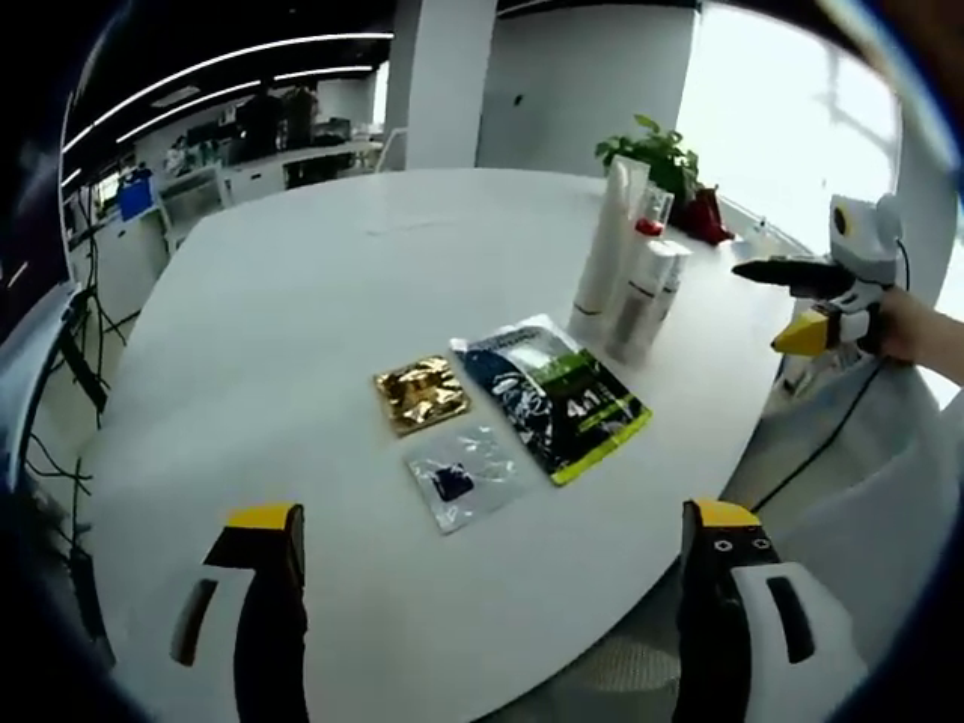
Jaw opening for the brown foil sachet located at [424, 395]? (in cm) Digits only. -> 6.3
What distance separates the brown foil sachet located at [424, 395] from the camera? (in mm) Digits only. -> 249
